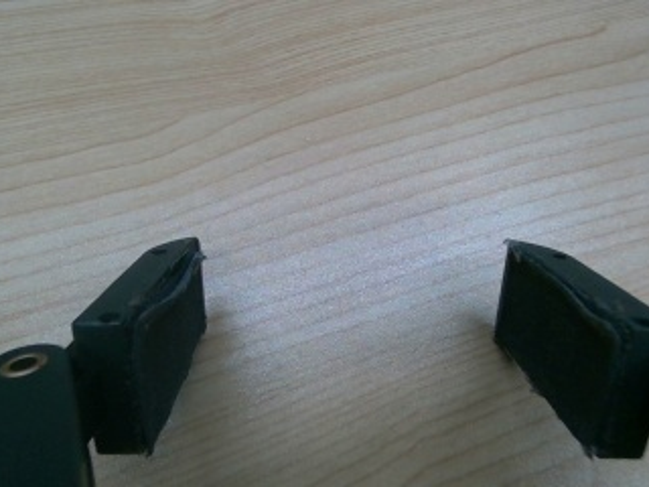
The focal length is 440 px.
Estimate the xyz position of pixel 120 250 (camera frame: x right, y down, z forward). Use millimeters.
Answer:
(-55, 2, 116)

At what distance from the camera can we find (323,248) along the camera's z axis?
0.396 feet

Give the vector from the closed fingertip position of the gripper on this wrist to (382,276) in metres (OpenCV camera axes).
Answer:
(0.009, 0.001, 0.005)

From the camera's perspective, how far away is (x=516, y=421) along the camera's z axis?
4.10 inches

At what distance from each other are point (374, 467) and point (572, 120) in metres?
0.126

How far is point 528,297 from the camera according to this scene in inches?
3.27

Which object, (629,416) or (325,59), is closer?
(629,416)

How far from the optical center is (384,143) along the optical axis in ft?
0.454

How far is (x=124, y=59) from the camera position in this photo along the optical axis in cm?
14.8

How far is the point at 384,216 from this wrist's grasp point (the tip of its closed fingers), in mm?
23

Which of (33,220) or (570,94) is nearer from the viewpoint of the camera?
(33,220)

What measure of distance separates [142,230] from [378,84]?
9.0cm

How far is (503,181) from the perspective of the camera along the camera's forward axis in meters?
0.135

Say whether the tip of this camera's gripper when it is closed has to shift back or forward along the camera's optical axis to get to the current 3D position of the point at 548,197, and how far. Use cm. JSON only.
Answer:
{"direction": "forward", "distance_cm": 1.9}

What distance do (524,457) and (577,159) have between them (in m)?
0.092

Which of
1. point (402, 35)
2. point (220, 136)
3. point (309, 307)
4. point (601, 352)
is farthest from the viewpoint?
point (402, 35)

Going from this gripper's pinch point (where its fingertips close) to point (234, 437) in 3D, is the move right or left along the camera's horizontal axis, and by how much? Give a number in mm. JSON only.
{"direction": "left", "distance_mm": 26}

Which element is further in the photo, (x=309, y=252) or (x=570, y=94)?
(x=570, y=94)

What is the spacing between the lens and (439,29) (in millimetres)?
165

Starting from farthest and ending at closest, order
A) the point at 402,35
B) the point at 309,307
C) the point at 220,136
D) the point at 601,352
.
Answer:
the point at 402,35 → the point at 220,136 → the point at 309,307 → the point at 601,352

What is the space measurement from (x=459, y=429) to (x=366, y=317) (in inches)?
1.32

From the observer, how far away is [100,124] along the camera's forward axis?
135mm

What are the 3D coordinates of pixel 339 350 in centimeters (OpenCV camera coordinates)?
(0.4, 2.6, 10.9)

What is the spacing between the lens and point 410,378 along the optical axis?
0.352 feet

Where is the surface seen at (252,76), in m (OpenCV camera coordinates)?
(-0.024, -0.057, 0.148)

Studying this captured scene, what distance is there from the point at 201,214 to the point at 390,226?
0.053 meters

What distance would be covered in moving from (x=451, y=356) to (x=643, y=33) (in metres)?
0.155
